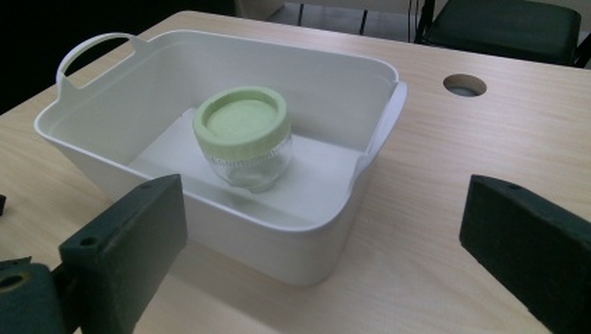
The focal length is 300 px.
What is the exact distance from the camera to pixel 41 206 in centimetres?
30.4

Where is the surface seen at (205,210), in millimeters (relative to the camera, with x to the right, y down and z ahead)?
(-53, 26, 178)

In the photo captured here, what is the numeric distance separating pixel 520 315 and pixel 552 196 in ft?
0.389

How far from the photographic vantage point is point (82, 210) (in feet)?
0.972

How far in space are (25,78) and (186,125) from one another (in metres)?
0.635

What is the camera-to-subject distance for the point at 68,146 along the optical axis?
0.685ft

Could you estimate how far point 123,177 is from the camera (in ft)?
0.676

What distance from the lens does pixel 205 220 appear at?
0.194 meters

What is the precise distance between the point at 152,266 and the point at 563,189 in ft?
1.095

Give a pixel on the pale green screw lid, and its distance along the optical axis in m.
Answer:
[243,135], 0.238 m

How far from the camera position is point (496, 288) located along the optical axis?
0.217m

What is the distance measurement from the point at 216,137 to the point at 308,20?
2.050 metres

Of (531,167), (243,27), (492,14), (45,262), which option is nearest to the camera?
(45,262)

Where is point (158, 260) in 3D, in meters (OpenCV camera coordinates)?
(-0.035, 0.024, 0.077)

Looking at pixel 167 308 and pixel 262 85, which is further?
pixel 262 85

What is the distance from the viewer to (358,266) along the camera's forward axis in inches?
9.31

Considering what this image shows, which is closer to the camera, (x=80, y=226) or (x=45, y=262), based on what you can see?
(x=45, y=262)

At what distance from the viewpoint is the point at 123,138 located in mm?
310
